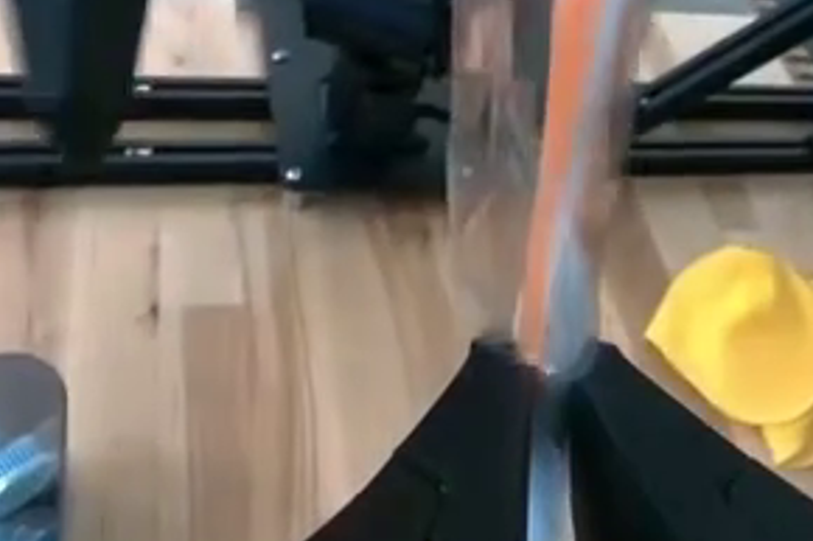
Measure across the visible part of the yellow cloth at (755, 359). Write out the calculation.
True size ≈ 9.8 cm
Edge pixels: (730, 417), (794, 270)
Apparent size = √((794 − 730)² + (417 − 270)²) = 160 px
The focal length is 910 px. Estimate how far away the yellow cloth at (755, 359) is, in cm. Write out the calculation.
Depth = focal length × true size / apparent size = 910 × 9.8 / 160 = 55.7 cm
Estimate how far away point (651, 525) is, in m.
0.07
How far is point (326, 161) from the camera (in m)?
0.56
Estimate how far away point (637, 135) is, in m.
0.64
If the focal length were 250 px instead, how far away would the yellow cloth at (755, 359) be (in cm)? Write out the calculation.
Depth = focal length × true size / apparent size = 250 × 9.8 / 160 = 15.3 cm
